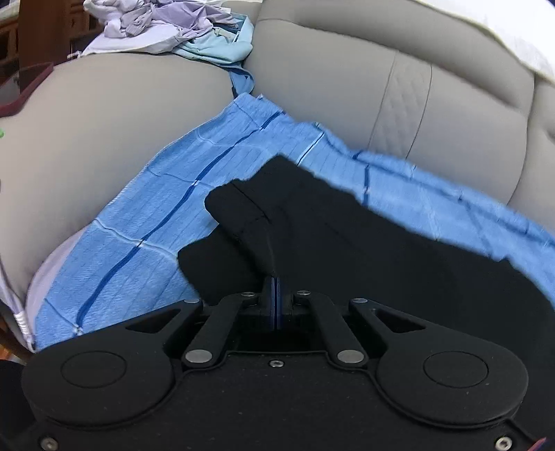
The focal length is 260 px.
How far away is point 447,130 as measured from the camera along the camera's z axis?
1.374ft

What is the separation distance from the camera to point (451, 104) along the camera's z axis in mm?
401

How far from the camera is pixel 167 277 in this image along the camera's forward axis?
210 millimetres

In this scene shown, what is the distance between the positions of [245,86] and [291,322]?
1.687ft

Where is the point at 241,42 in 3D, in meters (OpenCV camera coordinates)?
(-0.083, -0.409, 0.494)

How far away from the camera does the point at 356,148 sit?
493mm

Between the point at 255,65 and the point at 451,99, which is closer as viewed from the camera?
the point at 451,99

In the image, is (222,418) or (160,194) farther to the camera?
(160,194)

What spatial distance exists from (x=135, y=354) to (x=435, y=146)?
0.55 meters

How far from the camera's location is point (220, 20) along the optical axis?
496 mm

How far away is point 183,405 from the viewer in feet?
0.14

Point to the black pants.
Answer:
[347,243]

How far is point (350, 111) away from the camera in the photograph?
1.544ft

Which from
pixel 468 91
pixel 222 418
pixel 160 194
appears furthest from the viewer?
pixel 468 91

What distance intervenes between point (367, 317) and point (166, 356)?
6.5 cm

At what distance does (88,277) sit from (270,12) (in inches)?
25.31

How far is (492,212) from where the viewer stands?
0.40 metres

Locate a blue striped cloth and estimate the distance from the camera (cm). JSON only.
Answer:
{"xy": [145, 207], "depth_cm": 27.8}

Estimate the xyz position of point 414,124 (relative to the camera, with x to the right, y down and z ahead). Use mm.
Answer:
(266, -189, 436)
